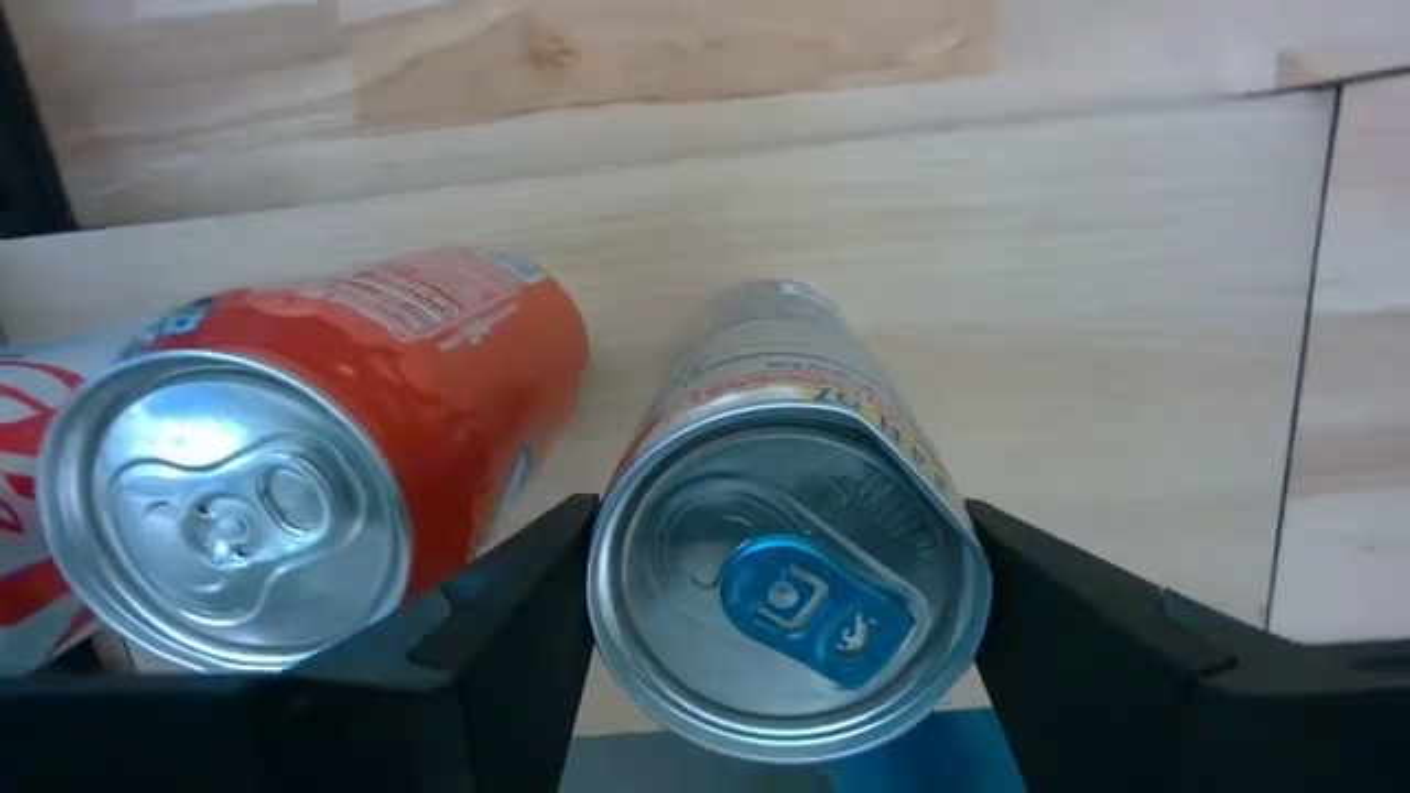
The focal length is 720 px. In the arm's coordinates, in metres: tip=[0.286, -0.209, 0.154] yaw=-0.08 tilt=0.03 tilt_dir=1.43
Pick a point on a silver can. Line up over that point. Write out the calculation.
Silver can: at (789, 569)
Going straight down, the gripper lands at: (777, 527)
Gap right in the image ~ 0.000 m
Gap up in the image ~ 0.004 m
Image right, in the arm's axes = (cos(yaw), sin(yaw)) = (cos(-0.08), sin(-0.08)) = (0.997, -0.080)
Image up, in the arm's axes = (-sin(yaw), cos(yaw)) = (0.080, 0.997)
Move = gap right * image right + gap up * image up = 0.000 * (0.997, -0.080) + 0.004 * (0.080, 0.997) = (0.000, 0.004) m
Target = tip + move = (0.286, -0.209) + (0.000, 0.004) = (0.286, -0.205) m
Length of the move = sqrt(0.000**2 + 0.004**2) = 0.004 m
Lined up to begin with (within 0.02 m)? 0.004 < 0.02, so yes
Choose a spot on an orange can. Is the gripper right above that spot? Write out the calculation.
Orange can: at (287, 465)
Going straight down, the gripper lands at: (777, 527)
Gap right in the image ~ -0.070 m
Gap up in the image ~ 0.012 m
Image right, in the arm's axes = (cos(yaw), sin(yaw)) = (cos(-0.08), sin(-0.08)) = (0.997, -0.080)
Image up, in the arm's axes = (-sin(yaw), cos(yaw)) = (0.080, 0.997)
Move = gap right * image right + gap up * image up = -0.070 * (0.997, -0.080) + 0.012 * (0.080, 0.997) = (-0.069, 0.018) m
Target = tip + move = (0.286, -0.209) + (-0.069, 0.018) = (0.217, -0.191) m
Length of the move = sqrt((-0.069)**2 + 0.018**2) = 0.071 m
Lined up (within 0.02 m)? 0.071 >= 0.02, so no
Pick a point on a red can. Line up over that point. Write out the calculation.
Red can: at (47, 620)
Going straight down, the gripper lands at: (777, 527)
Gap right in the image ~ -0.135 m
Gap up in the image ~ -0.028 m
Image right, in the arm's axes = (cos(yaw), sin(yaw)) = (cos(-0.08), sin(-0.08)) = (0.997, -0.080)
Image up, in the arm's axes = (-sin(yaw), cos(yaw)) = (0.080, 0.997)
Move = gap right * image right + gap up * image up = -0.135 * (0.997, -0.080) + (-0.028) * (0.080, 0.997) = (-0.137, -0.017) m
Target = tip + move = (0.286, -0.209) + (-0.137, -0.017) = (0.149, -0.226) m
Length of the move = sqrt((-0.137)**2 + (-0.017)**2) = 0.138 m
Lined up to begin with (within 0.02 m)? 0.138 >= 0.02, so no
